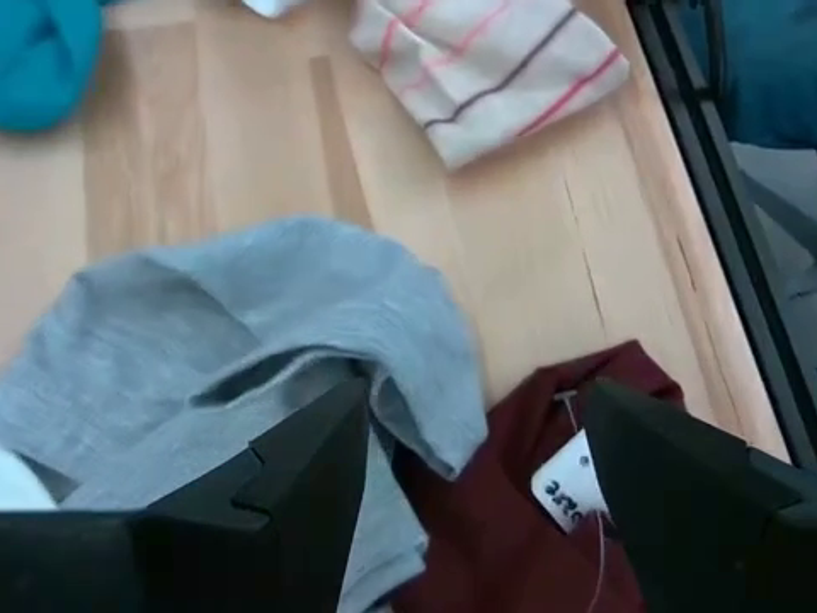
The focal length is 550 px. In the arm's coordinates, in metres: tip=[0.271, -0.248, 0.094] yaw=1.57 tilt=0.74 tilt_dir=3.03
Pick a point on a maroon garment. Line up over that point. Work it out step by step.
Maroon garment: at (508, 567)
Spot straight below the gripper: (446, 440)
Offset right in the image ~ 0.018 m
Offset up in the image ~ -0.032 m
Image right, in the arm's axes = (cos(yaw), sin(yaw)) = (cos(1.57), sin(1.57)) = (0.001, 1.000)
Image up, in the arm's axes = (-sin(yaw), cos(yaw)) = (-1.000, 0.001)
Move = offset right * image right + offset up * image up = 0.018 * (0.001, 1.000) + (-0.032) * (-1.000, 0.001) = (0.032, 0.018) m
Target = tip + move = (0.271, -0.248) + (0.032, 0.018) = (0.303, -0.230) m
Distance to move = sqrt(0.032**2 + 0.018**2) = 0.037 m
Lined up to begin with (within 0.02 m)? 0.037 >= 0.02, so no
